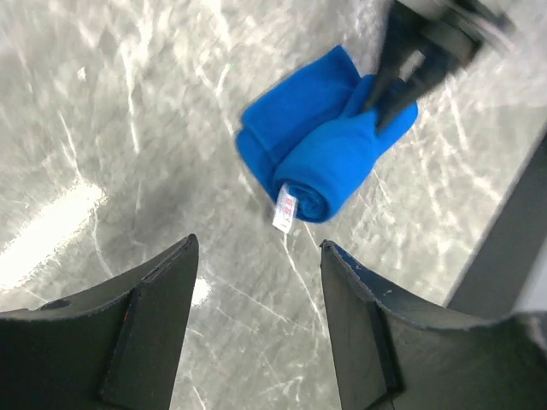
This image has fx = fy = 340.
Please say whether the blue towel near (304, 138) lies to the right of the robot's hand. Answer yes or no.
Yes.
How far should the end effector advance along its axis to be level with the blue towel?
Close to 5.7 in.
